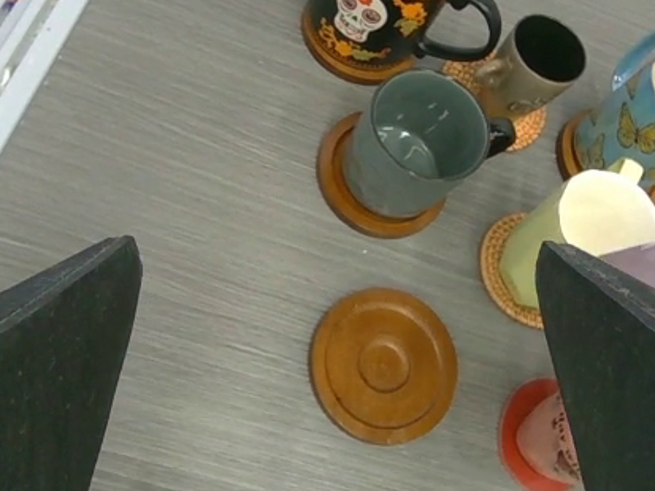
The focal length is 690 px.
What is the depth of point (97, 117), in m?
0.511
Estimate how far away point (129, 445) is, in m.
0.427
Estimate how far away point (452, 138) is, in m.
0.525
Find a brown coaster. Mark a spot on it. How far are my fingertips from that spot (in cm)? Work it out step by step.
Where the fingertips would meet: at (334, 255), depth ≈ 14.9 cm
Brown coaster: at (384, 352), depth ≈ 49.1 cm
Ahead = object depth − fingertip depth = 49.1 − 14.9 = 34.2 cm
Right of the fingertips ≈ 2.9 cm
Down from the fingertips ≈ 11.2 cm
Straight-line distance = √(ahead² + right² + down²) = √(34.2² + 2.9² + 11.2²) = 36.1 cm
